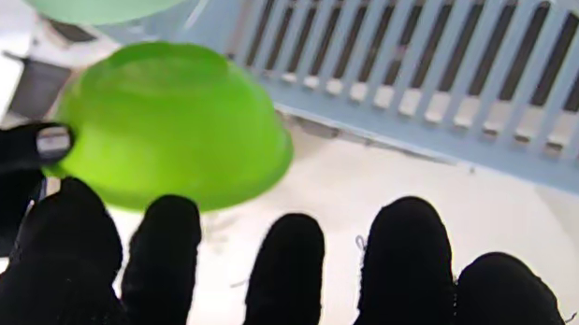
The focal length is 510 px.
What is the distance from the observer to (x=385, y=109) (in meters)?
0.420

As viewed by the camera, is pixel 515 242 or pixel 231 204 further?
pixel 515 242

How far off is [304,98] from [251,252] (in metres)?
0.312

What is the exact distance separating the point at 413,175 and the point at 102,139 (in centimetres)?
40.3

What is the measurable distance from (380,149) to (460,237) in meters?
0.139

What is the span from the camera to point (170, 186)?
0.254 metres

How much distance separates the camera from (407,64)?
0.417m

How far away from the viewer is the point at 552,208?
496mm

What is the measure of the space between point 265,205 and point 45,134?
1.540 feet

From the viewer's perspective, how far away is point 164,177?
9.96 inches

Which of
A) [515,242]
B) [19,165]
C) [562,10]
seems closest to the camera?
[19,165]

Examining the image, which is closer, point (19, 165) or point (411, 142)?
point (19, 165)

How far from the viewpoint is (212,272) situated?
72.0cm

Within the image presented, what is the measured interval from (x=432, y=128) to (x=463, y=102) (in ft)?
0.090

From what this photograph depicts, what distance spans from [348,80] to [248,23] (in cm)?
10.6

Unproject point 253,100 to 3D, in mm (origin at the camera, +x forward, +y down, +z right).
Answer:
(285, -33, -20)

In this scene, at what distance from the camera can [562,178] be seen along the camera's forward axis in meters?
0.374

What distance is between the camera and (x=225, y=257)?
28.13 inches

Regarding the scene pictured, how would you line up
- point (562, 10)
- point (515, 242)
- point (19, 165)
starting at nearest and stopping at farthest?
point (19, 165) → point (562, 10) → point (515, 242)

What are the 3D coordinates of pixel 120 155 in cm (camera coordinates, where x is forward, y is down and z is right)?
(24.9, -0.4, -8.5)

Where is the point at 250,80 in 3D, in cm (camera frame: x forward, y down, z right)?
(29.4, -4.5, -2.3)

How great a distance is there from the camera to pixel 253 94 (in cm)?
28.6

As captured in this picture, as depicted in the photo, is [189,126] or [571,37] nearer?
[189,126]
